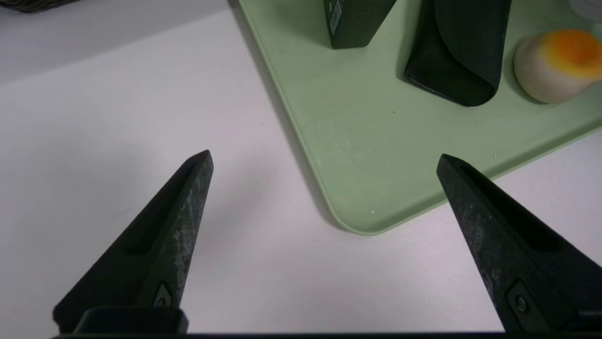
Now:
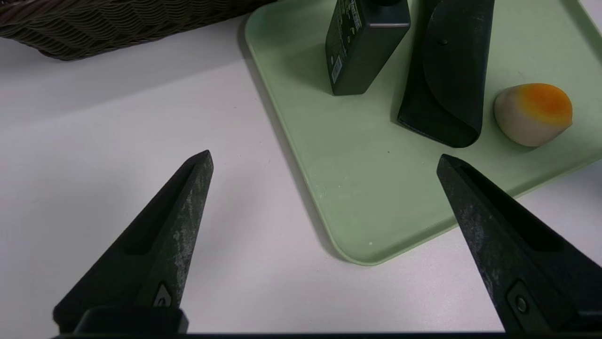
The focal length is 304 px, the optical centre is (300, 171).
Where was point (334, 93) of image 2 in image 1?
[333, 46]
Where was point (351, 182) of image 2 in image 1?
[352, 147]
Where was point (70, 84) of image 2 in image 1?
[35, 42]
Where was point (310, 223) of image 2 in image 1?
[308, 192]
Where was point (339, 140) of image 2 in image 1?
[339, 100]
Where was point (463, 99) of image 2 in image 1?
[480, 50]
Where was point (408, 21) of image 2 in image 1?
out of view
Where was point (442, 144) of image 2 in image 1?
[454, 102]
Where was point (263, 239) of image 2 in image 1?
[258, 210]
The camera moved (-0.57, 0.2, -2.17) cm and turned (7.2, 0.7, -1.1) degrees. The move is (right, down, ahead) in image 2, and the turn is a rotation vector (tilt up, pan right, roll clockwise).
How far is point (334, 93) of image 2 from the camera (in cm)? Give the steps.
In image 1: (333, 46)
Lens distortion: small
Without the rotation = (333, 46) rotated by (-7.2, -0.7, 1.1) degrees = (330, 89)
Parallax in x = 330 - 334 = -4 px, too small to triangulate
Estimated depth ≈ 29.4 cm
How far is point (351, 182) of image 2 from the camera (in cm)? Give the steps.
In image 1: (352, 147)
Lens distortion: small
Without the rotation = (352, 147) rotated by (-7.2, -0.7, 1.1) degrees = (348, 186)
Parallax in y = 186 - 182 = 4 px, too small to triangulate
Estimated depth ≈ 27.8 cm
